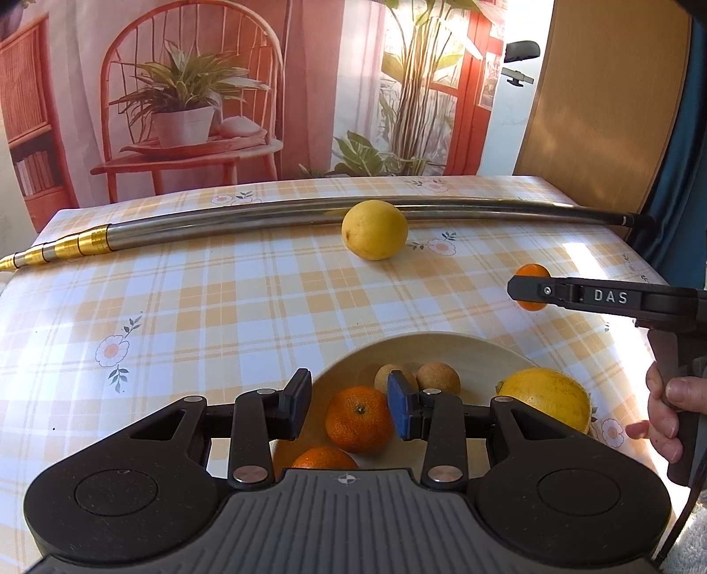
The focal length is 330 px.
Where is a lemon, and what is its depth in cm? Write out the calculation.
Pixel: (374, 230)
Edge pixels: (341, 230), (408, 230)
Span in the image = 408 - 341 = 67 px
Real span ~ 6.0 cm
Depth = focal length * real span / span in the image = 330 * 6.0 / 67 = 29.6 cm
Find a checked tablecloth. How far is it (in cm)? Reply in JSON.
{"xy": [199, 318], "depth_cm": 23.7}
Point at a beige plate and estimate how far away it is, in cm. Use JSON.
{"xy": [442, 349], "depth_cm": 20.7}
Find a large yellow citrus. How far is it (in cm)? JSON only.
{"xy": [546, 400], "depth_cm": 14.6}
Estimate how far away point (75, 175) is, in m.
0.566
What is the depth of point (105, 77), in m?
0.441
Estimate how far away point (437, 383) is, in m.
0.184
